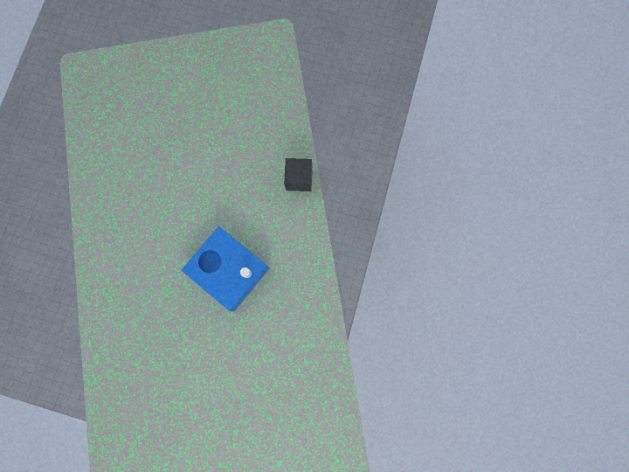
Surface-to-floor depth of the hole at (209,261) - 1.7 cm
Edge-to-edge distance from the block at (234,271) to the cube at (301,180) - 9.2 cm
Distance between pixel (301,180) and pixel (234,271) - 14.0 cm
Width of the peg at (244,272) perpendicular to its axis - 1.1 cm
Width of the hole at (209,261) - 2.8 cm
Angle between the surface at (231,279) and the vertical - 90°
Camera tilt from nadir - 10°
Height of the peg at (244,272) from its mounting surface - 1.5 cm
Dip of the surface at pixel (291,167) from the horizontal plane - 0°
